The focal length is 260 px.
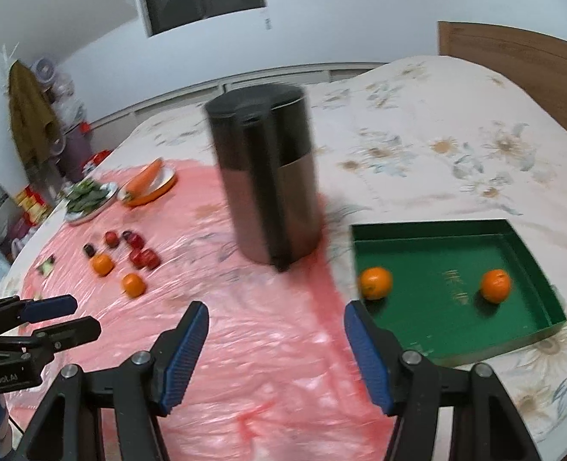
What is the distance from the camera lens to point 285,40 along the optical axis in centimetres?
156.8

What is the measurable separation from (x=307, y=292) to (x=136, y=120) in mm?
2247

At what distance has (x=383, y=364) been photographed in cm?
7.2

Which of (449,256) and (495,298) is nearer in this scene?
(495,298)

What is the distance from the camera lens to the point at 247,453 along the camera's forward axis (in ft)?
0.560

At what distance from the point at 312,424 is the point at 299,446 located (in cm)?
2.4

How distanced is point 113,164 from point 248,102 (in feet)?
2.881

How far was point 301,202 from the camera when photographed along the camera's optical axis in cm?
34.3

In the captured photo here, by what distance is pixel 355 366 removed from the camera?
23.3 centimetres

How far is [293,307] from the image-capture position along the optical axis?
1.023 feet

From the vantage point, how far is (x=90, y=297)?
0.356m

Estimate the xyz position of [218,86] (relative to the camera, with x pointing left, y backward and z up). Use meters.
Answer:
(0.503, -1.787, 1.128)

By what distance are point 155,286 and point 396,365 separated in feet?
1.213

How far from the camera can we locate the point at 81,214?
22.06 inches

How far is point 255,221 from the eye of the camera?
1.150ft

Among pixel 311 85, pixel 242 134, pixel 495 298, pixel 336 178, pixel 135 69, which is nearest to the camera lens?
pixel 242 134

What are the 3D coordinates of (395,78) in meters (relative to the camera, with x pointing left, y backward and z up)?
(-0.453, -0.861, 0.609)

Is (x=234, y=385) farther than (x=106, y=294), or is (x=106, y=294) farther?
(x=106, y=294)

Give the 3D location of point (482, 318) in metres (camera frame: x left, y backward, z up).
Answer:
(-0.252, -0.248, -0.109)

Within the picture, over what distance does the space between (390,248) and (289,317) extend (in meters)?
0.185

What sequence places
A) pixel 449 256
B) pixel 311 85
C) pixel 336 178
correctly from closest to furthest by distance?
pixel 449 256, pixel 336 178, pixel 311 85

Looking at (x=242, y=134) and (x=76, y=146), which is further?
(x=76, y=146)

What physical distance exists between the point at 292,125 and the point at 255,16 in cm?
186.0
